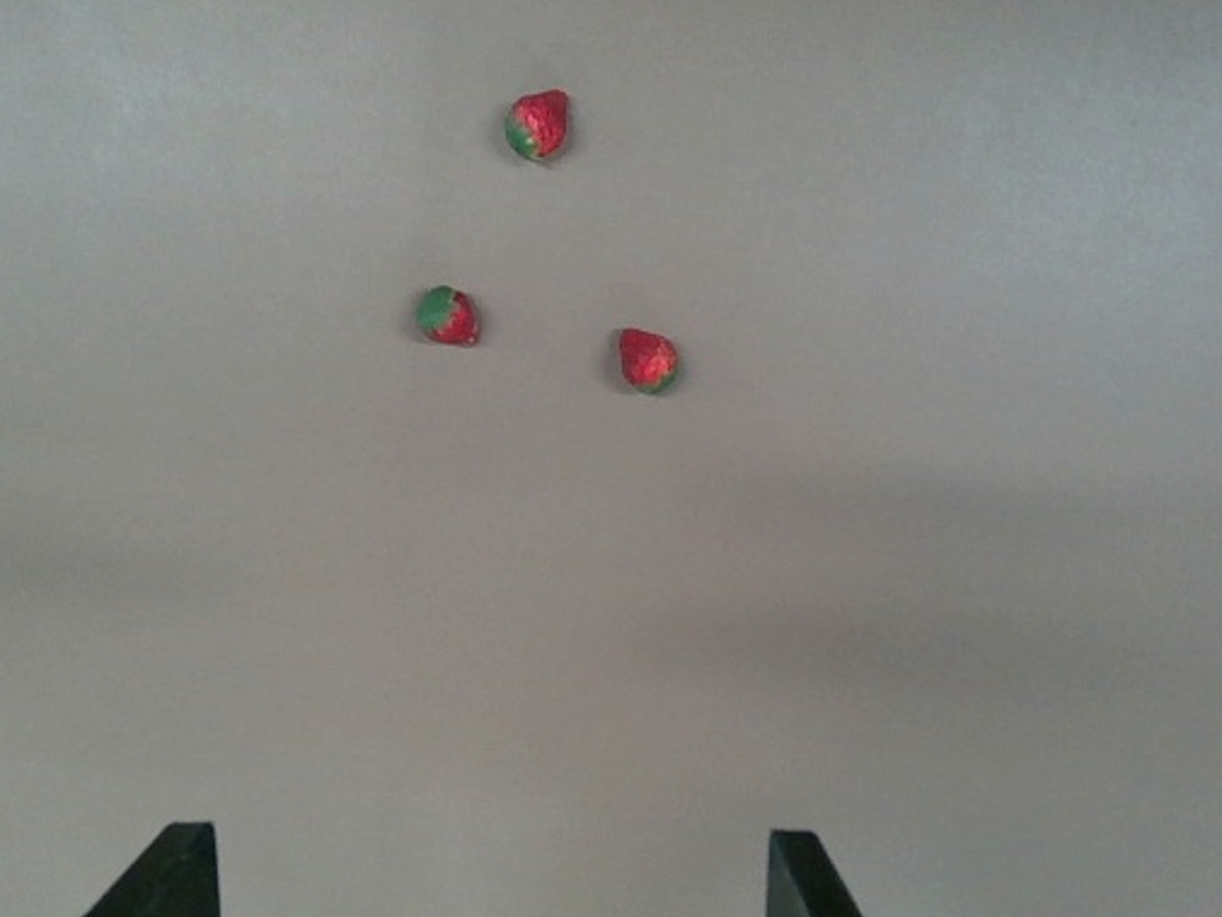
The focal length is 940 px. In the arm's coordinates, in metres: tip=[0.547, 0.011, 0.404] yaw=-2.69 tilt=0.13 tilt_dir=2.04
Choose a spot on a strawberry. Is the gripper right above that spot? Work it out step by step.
Strawberry: pixel (538, 119)
Going straight down, the gripper lands at: (535, 444)
Offset right in the image: about 0.005 m
Offset up in the image: about 0.177 m
Image right, in the arm's axes = (cos(yaw), sin(yaw)) = (cos(-2.69), sin(-2.69)) = (-0.900, -0.436)
Image up, in the arm's axes = (-sin(yaw), cos(yaw)) = (0.436, -0.900)
Move = offset right * image right + offset up * image up = 0.005 * (-0.900, -0.436) + 0.177 * (0.436, -0.900) = (0.073, -0.161) m
Target = tip + move = (0.547, 0.011) + (0.073, -0.161) = (0.620, -0.150) m
Length of the move = sqrt(0.073^2 + (-0.161)^2) = 0.177 m
Lined up (within 0.02 m)? 0.177 >= 0.02, so no
